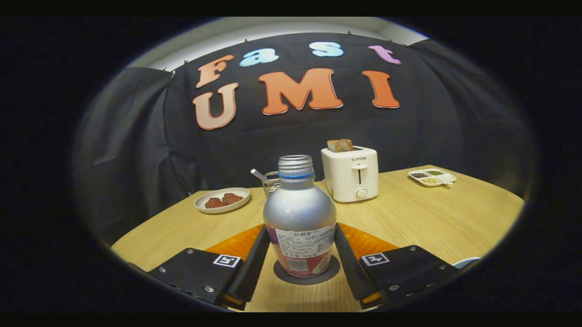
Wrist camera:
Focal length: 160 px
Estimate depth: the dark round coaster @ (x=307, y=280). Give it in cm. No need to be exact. Its depth is about 14 cm.
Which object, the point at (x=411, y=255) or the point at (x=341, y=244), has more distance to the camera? Farther: the point at (x=341, y=244)
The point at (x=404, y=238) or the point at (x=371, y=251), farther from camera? Farther: the point at (x=404, y=238)
